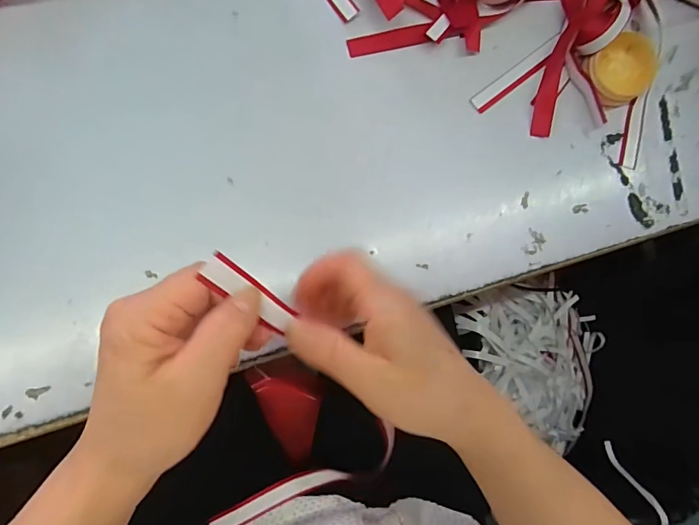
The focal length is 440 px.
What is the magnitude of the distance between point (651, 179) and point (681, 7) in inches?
7.07

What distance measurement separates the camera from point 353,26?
0.360 metres

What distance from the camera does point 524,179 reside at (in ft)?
1.201

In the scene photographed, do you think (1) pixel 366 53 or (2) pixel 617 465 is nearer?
(1) pixel 366 53

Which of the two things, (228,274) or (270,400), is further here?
(270,400)

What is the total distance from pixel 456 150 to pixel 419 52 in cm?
8.6

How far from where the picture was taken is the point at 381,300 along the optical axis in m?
0.224

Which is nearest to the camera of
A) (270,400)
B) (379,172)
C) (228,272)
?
(228,272)

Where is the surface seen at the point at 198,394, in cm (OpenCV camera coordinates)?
(-6.2, 5.4, 18.1)

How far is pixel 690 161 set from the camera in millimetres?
385

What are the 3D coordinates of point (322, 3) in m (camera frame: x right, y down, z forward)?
(-0.022, -0.213, 0.361)

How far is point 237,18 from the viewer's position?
0.355 metres

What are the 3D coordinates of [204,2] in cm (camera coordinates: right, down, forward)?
(-11.6, -20.8, 35.1)

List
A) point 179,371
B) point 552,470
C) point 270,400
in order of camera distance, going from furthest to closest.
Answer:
1. point 270,400
2. point 552,470
3. point 179,371

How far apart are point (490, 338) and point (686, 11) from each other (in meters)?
0.440

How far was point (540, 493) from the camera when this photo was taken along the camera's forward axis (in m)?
0.241

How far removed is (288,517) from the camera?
340mm

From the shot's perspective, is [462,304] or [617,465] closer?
[462,304]

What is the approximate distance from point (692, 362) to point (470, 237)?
0.599m

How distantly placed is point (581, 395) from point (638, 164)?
2.208ft

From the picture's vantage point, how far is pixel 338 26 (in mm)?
361

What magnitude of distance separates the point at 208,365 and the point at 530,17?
1.268 ft

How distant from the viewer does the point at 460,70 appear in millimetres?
368
